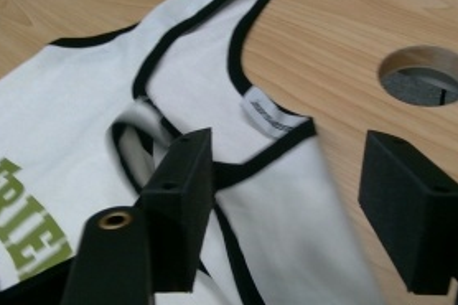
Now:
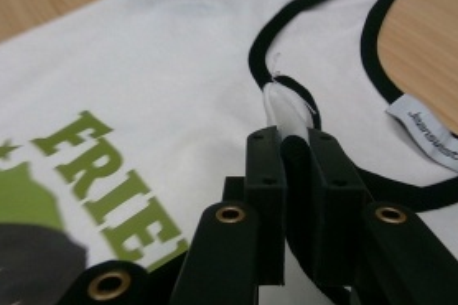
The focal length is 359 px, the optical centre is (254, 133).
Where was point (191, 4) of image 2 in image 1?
[93, 52]
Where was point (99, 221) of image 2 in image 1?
[4, 240]
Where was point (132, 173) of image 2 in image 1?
[30, 198]
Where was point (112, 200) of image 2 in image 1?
[15, 222]
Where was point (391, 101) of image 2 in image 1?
[243, 95]
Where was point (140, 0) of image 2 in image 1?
[51, 59]
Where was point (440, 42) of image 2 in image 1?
[299, 33]
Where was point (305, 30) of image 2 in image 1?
[182, 51]
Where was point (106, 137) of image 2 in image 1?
[15, 175]
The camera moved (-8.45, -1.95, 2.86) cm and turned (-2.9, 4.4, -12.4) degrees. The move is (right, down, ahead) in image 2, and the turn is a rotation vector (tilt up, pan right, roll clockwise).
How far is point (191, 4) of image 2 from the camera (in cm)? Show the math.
Match in image 1: (93, 52)
Lens distortion: small
Without the rotation = (93, 52) rotated by (2.9, -4.4, 12.4) degrees = (81, -8)
Shift in x = 81 − 191 = -110 px
Pixels from centre = 81 − 254 = -173 px
Depth = (focal length × move right − pixels from centre × move ahead) ÷ shift = (359 × (-8.45) − (-173) × 2.86) ÷ (-110) = (-3033.55 − (-494.78)) ÷ (-110) = -2538.77 ÷ (-110) = 23.1 cm
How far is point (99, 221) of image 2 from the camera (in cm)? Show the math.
Match in image 1: (4, 240)
Lens distortion: small
Without the rotation = (4, 240) rotated by (2.9, -4.4, 12.4) degrees = (-53, 165)
Shift in x = -53 − 99 = -152 px
Pixels from centre = -53 − 254 = -307 px
Depth = (focal length × move right − pixels from centre × move ahead) ÷ shift = (359 × (-8.45) − (-307) × 2.86) ÷ (-152) = (-3033.55 − (-878.02)) ÷ (-152) = -2155.53 ÷ (-152) = 14.2 cm
